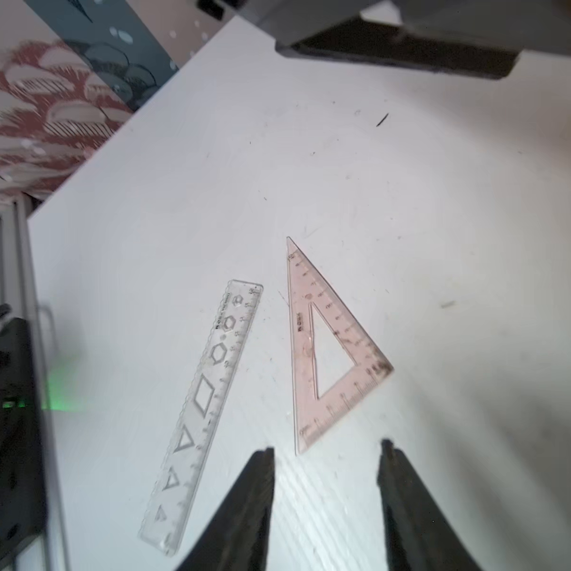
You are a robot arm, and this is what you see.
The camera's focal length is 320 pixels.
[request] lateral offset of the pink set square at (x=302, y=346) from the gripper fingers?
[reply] left 1.4 cm
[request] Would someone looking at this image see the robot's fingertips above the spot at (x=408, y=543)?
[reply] yes
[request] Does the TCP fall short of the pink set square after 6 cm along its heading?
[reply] yes
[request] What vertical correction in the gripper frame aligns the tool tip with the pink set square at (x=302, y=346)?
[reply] down 3.3 cm
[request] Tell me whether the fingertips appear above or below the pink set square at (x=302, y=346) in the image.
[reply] below
